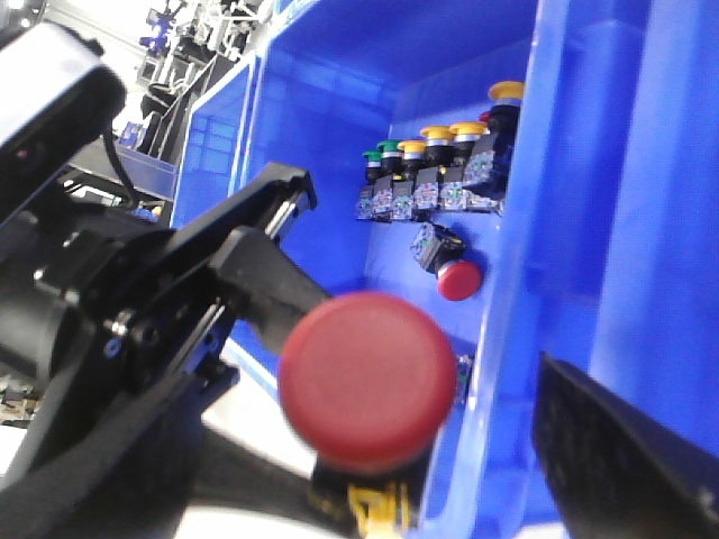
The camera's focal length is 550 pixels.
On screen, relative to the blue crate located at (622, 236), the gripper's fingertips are lower.
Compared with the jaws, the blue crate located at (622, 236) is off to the right.
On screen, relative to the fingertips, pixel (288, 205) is higher.
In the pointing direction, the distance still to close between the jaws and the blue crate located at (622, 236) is 53 millimeters.
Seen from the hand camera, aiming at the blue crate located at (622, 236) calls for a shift up.
